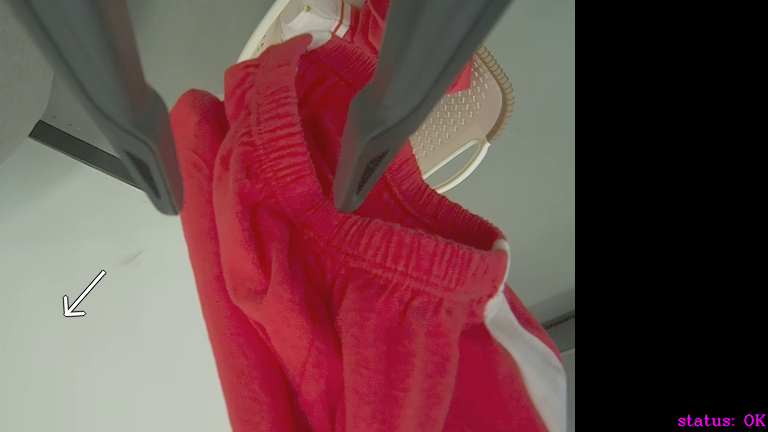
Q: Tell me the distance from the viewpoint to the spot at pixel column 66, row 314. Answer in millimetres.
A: 454
